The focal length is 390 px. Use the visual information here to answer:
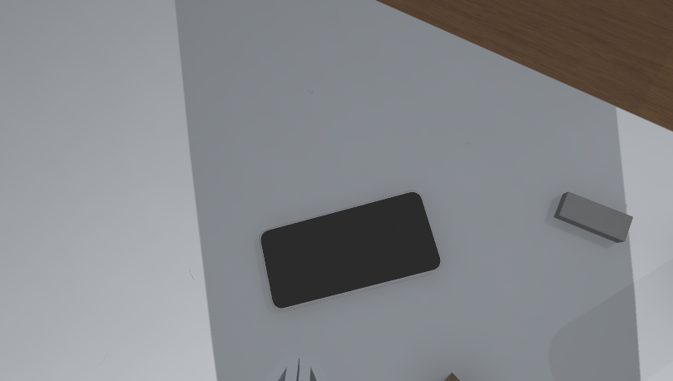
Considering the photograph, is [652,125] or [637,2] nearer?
[652,125]

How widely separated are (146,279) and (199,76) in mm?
199

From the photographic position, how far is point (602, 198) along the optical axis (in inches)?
12.26

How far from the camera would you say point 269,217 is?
341 mm

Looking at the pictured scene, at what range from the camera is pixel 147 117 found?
38.0 centimetres

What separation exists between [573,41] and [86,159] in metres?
1.482

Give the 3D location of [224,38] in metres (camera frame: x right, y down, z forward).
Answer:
(-0.114, -0.153, 0.390)

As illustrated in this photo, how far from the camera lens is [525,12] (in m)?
1.358

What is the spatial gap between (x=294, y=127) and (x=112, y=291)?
0.219 metres

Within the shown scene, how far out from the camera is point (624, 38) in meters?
1.292

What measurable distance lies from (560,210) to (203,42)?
36.4cm

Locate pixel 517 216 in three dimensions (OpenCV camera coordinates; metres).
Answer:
(0.148, 0.021, 0.316)

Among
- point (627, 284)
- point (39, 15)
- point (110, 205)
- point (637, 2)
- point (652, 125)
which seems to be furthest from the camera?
point (637, 2)

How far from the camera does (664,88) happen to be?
123.8 centimetres

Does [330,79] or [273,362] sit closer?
[273,362]

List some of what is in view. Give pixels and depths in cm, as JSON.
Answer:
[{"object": "block", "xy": [593, 217], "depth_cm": 29.9}]

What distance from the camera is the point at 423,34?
364mm

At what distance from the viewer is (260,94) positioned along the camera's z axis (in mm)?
371
